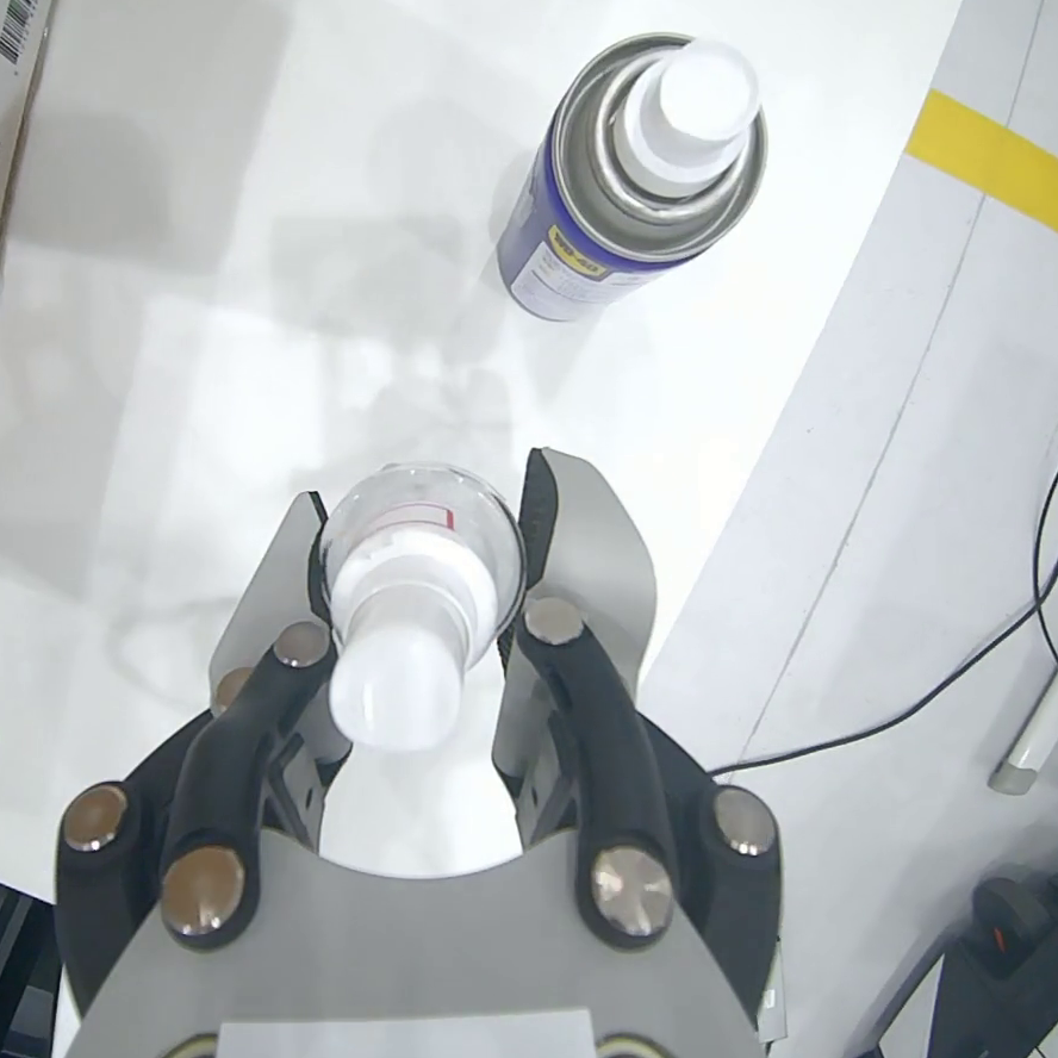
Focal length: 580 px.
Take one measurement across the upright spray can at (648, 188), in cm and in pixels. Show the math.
True size ≈ 4.4 cm
Edges: (543, 143), (735, 226)
Size in pixels = √((735 − 543)² + (226 − 143)²) = 209 px
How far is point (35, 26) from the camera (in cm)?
18.4
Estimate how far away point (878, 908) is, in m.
0.95
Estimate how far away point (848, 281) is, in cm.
74.3
